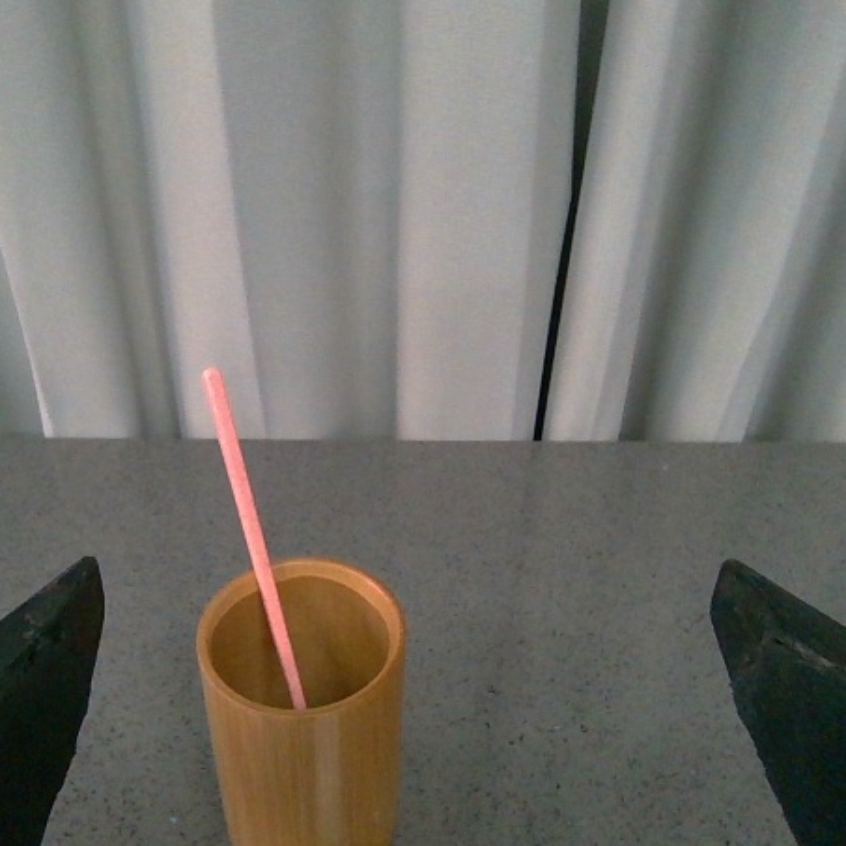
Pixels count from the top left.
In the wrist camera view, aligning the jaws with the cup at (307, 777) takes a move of 17 mm to the left and 182 mm down.
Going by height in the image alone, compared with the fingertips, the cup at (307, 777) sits lower.
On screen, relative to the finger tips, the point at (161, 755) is lower.
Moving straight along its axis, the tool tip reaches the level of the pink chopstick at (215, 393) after 192 mm.
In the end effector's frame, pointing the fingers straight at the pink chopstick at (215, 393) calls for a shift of 56 mm to the left and 76 mm down.
